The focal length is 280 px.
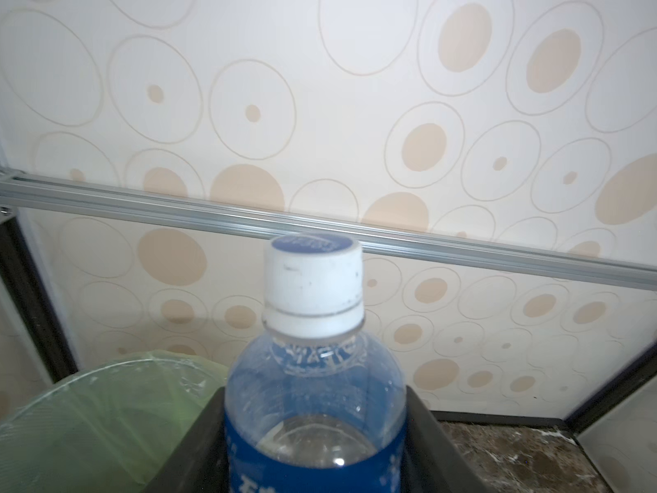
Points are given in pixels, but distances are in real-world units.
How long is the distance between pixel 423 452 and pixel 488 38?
15.35 inches

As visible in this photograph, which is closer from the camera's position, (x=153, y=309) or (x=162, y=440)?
(x=162, y=440)

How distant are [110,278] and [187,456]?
49.4cm

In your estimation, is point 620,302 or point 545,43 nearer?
point 545,43

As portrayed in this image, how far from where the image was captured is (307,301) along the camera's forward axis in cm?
7.0

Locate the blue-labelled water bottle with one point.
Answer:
(313, 397)

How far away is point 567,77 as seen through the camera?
1.131 ft

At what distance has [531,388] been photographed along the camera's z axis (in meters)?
0.703

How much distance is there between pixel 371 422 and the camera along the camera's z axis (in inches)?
2.80

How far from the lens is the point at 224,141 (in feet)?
1.122

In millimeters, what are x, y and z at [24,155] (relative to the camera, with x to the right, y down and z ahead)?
(-387, -108, 326)

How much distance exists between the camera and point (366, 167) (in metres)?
0.378

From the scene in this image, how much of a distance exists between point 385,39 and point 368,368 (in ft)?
1.103

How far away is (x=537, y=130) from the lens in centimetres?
37.4

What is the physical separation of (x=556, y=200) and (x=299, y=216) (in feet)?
1.258

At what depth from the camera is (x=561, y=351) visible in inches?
25.15

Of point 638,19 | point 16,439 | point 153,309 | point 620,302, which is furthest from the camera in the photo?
point 620,302

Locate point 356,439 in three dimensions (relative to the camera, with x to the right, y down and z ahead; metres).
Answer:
(0.007, 0.044, 0.068)
